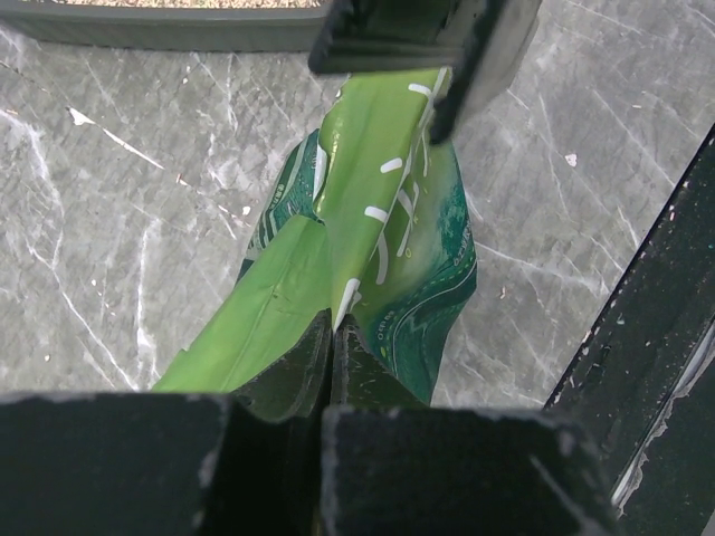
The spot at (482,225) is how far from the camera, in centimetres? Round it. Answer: 32 centimetres.
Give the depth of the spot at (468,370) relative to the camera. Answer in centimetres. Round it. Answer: 30 centimetres.
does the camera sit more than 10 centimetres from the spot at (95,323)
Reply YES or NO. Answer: YES.
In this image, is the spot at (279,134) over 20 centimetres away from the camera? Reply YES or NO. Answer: YES.
